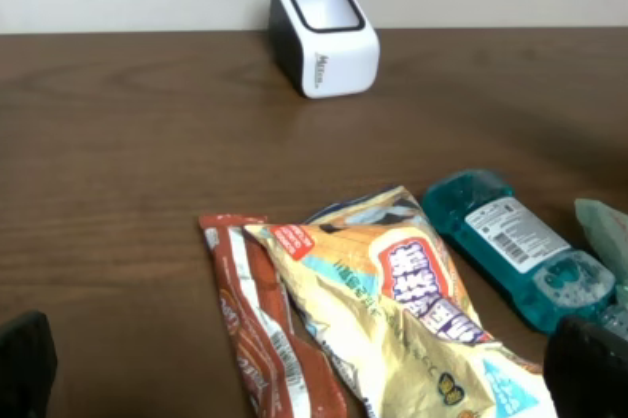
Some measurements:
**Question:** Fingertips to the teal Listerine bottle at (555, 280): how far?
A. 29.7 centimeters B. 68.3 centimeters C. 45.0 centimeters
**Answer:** A.

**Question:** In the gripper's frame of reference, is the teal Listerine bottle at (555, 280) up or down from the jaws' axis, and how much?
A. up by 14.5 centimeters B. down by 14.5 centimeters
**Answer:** B.

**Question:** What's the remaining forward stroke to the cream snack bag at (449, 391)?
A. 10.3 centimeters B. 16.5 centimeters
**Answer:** A.

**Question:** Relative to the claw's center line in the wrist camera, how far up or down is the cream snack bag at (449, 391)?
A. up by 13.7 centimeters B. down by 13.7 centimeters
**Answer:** B.

